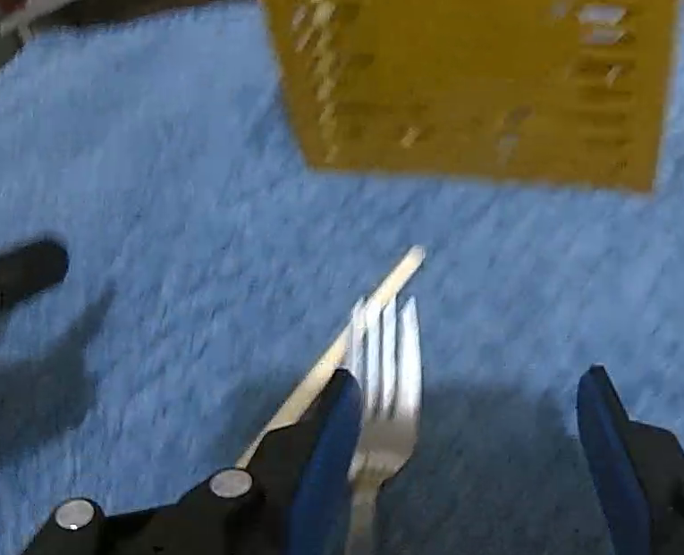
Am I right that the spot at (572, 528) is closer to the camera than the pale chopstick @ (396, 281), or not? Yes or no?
yes
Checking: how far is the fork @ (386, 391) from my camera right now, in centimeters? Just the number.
15.9
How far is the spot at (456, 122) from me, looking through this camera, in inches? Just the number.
7.8
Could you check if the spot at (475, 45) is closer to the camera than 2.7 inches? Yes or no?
no
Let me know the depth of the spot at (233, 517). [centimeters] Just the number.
7.6
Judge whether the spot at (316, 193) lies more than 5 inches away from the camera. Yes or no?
yes
